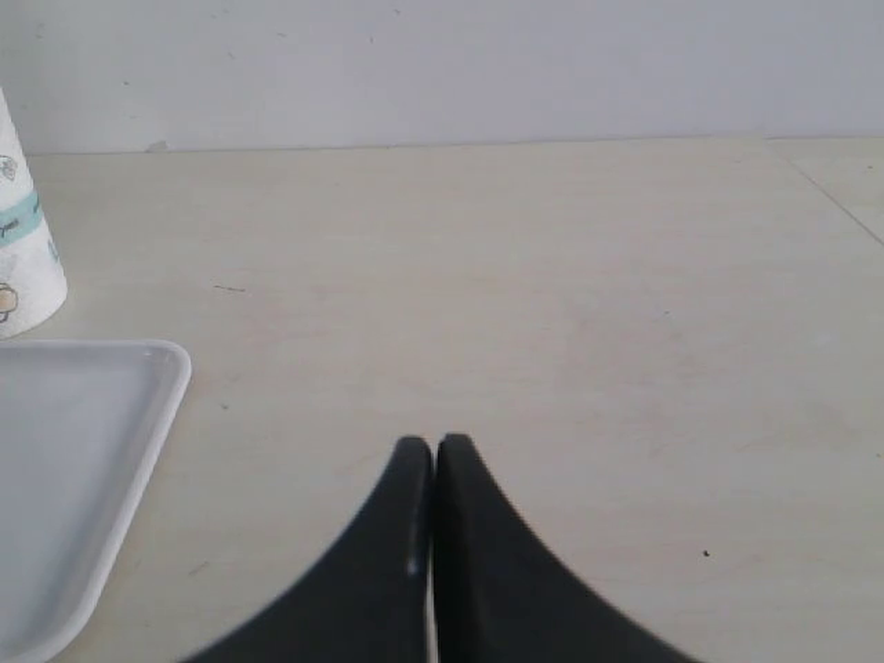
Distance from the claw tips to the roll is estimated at 38.6 cm.
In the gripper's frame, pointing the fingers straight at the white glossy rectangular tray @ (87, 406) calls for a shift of 18.3 cm left and 10.6 cm down.
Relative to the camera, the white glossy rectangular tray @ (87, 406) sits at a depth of 36.3 cm.
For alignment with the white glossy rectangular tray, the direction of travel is left.
